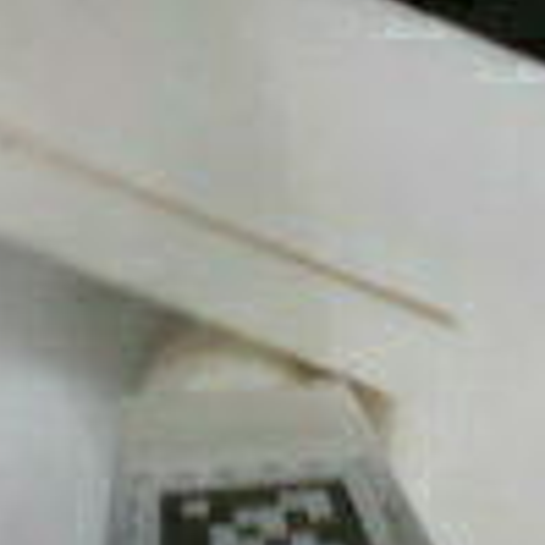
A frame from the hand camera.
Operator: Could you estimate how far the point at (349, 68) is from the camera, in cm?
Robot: ~11.6 cm
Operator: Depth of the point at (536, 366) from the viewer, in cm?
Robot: ~12.1 cm
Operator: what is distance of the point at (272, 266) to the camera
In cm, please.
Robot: ~11.7 cm
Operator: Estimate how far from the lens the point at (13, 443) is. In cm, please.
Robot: ~14.2 cm
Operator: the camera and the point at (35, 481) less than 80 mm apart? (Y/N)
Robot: N
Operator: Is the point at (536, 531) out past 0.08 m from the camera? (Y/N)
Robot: Y
